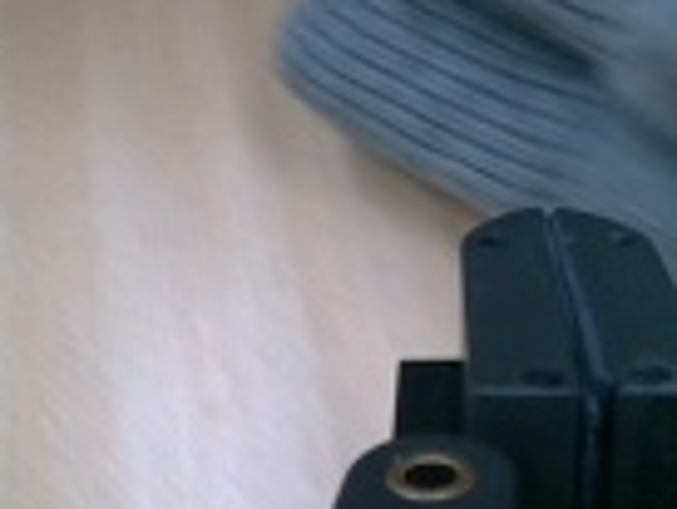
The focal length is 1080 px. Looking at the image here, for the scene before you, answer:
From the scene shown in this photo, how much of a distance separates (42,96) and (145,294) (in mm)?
60

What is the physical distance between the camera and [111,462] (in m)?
0.174

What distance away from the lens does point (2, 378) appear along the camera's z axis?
189mm

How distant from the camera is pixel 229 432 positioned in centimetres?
17.1

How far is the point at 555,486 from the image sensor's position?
0.083 metres

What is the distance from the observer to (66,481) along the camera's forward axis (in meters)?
0.174

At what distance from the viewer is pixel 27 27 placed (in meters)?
0.240

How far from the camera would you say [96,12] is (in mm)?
237

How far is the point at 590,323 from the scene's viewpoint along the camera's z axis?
0.092m

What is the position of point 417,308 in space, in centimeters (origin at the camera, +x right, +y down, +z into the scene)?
(1.3, 0.9, 17.5)

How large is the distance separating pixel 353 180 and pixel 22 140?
0.071 meters

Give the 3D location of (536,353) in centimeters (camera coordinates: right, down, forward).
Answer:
(1.7, 0.8, 8.8)

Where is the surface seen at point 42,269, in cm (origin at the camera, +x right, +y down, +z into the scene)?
(-5.2, 0.2, 20.0)

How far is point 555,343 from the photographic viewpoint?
0.291 ft
